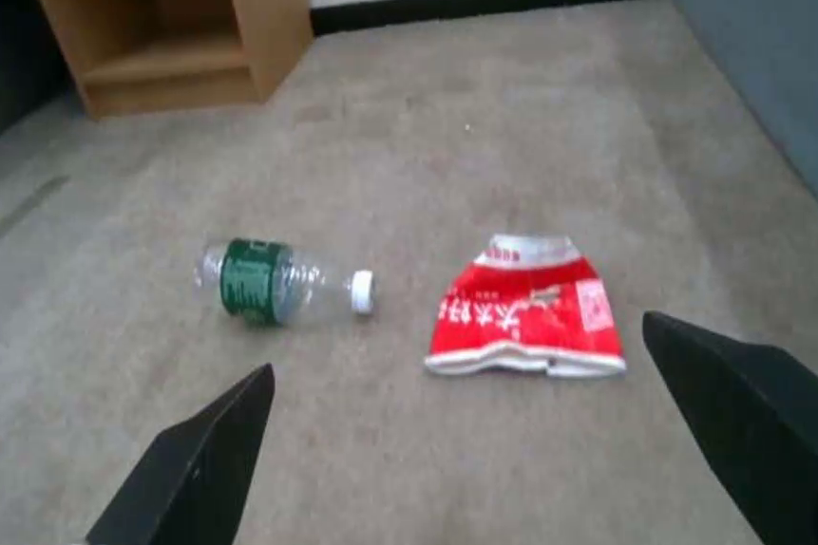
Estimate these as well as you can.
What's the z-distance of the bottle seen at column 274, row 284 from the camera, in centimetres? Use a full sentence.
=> Relative to the camera, the bottle seen at column 274, row 284 sits at a depth of 43.8 cm.
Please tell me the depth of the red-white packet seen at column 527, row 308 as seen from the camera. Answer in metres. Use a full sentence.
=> Seen from the camera, the red-white packet seen at column 527, row 308 lies at a depth of 0.413 m.
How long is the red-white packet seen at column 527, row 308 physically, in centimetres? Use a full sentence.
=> The estimate for the length of the red-white packet seen at column 527, row 308 is 14.7 cm.
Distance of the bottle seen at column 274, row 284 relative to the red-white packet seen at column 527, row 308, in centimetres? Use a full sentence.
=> The distance separating the red-white packet seen at column 527, row 308 and the bottle seen at column 274, row 284 is roughly 23.4 cm.
